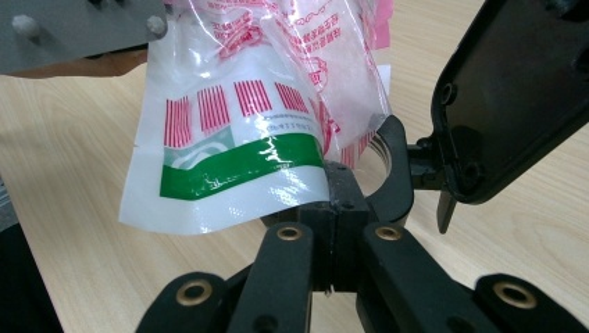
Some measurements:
what is distance of pixel column 40, row 144 to the camera
(A) 306 millimeters (B) 622 millimeters (C) 1266 millimeters
A
Camera-to-pixel column 122, row 225 range?
(A) 234 millimeters (B) 136 millimeters (C) 79 millimeters (D) 46 millimeters
A
Along the viewing direction, how far away is pixel column 439, row 247?
(A) 25 millimeters (B) 50 millimeters (C) 198 millimeters (D) 99 millimeters
C
Camera distance of pixel column 414, row 206?
(A) 402 millimeters (B) 220 millimeters
B
